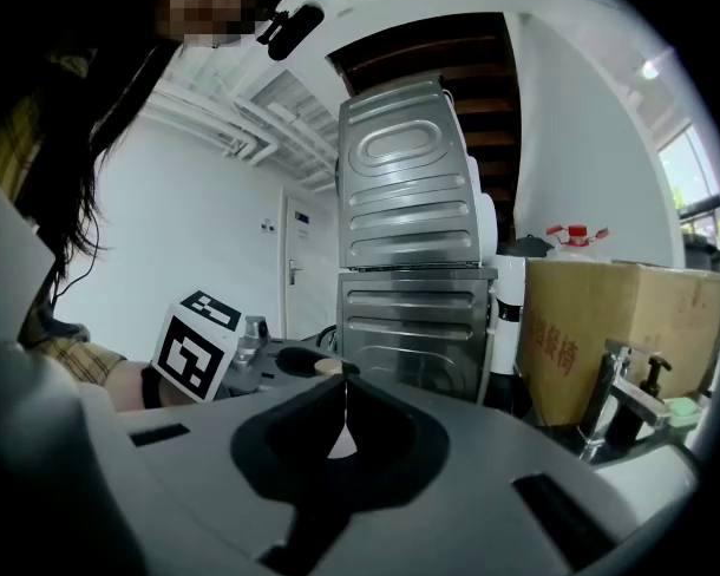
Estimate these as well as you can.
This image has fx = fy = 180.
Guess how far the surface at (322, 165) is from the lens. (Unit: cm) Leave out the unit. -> 202
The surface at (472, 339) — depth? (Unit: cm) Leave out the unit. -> 46
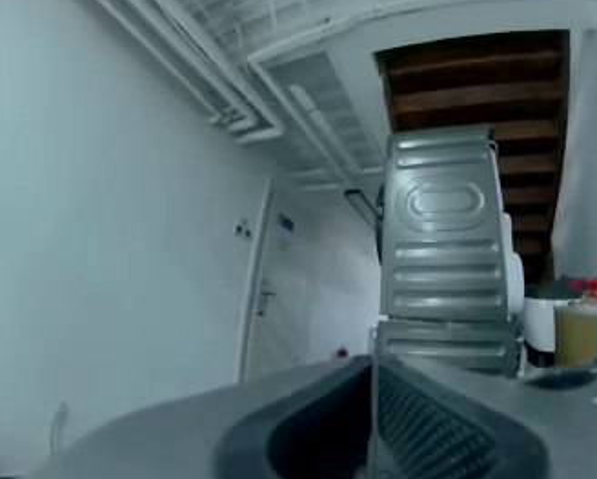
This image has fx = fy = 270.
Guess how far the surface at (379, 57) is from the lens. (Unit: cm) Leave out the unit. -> 145
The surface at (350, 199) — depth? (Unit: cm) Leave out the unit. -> 310
